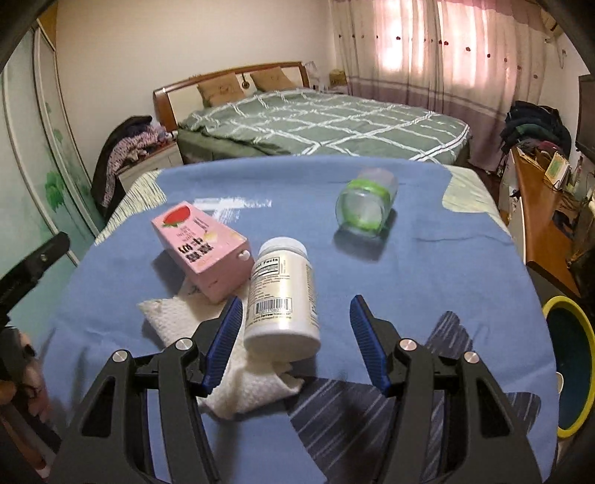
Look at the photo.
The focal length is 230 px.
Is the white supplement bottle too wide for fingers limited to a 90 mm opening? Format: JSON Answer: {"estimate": false}
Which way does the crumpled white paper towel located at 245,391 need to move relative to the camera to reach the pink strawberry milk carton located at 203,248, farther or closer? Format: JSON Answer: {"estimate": "farther"}
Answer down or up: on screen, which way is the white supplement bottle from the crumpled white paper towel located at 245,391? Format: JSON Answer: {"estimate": "up"}
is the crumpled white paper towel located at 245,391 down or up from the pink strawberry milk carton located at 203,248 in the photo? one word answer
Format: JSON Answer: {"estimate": "down"}
